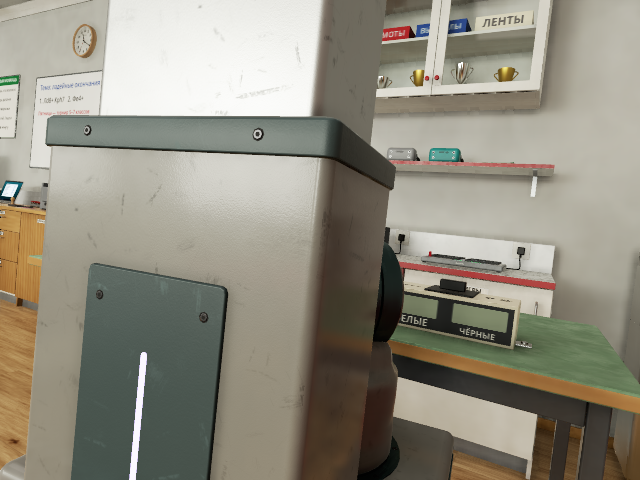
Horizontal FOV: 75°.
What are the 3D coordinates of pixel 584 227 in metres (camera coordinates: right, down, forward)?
(1.323, -0.063, 2.097)

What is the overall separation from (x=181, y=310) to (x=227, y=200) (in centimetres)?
5.3

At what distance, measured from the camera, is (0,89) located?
4.631 m

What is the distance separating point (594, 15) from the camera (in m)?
2.091

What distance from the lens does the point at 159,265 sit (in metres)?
0.191

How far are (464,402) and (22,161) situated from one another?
484.6 cm

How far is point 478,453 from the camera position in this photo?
180.4cm

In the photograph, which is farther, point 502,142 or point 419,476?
point 502,142

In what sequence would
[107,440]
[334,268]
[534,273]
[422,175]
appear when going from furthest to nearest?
[422,175]
[534,273]
[107,440]
[334,268]

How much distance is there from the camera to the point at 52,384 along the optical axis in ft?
0.710

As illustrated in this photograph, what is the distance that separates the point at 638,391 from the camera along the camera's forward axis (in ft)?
1.541

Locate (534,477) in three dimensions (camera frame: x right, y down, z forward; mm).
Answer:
(869, 962, 1698)

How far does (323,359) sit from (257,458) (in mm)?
48

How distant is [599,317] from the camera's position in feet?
6.765

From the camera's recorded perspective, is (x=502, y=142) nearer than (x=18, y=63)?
Yes

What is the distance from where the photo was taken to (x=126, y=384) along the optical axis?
0.195 metres

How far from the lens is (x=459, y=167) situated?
2195 mm

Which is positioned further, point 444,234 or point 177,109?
point 444,234

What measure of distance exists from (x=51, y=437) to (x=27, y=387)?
7.462ft

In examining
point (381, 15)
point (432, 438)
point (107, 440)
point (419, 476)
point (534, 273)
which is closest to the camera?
point (107, 440)

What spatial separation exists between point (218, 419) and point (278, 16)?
17.8cm

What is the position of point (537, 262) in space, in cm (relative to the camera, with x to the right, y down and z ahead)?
(111.3, 11.5, 214.4)

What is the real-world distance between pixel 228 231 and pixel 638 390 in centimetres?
52.6
